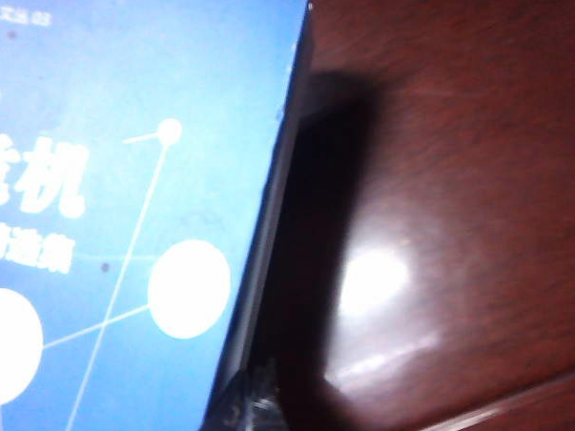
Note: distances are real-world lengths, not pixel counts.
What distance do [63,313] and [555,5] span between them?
0.642 ft

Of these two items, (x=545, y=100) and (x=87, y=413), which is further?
(x=545, y=100)

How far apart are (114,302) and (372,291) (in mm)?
86

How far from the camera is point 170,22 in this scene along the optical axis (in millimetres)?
112

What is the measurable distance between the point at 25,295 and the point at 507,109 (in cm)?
16.2

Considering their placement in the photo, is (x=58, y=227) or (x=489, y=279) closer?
(x=58, y=227)

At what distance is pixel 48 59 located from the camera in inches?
4.41

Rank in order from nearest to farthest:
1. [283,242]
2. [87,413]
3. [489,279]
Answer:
[87,413] < [489,279] < [283,242]

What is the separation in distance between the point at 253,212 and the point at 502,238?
0.291 feet

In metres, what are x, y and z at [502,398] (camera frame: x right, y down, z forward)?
(0.062, 0.053, 0.127)

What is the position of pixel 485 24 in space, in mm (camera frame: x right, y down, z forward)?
(78, -76, 171)

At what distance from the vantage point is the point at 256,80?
108 mm

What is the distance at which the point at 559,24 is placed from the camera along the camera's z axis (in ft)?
0.530

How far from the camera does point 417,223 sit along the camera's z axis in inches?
6.07

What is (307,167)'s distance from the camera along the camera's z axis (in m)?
0.177

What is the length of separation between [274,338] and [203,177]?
3.05 inches

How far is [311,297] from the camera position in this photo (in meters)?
0.158

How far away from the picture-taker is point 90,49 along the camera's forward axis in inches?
4.40

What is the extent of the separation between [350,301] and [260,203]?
0.218 feet

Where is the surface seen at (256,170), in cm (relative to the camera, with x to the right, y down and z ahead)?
(-0.7, -1.1, 10.4)

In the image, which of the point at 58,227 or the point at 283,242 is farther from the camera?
the point at 283,242

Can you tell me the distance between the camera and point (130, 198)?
0.105 meters

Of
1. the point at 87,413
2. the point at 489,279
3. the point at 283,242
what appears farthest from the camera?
the point at 283,242
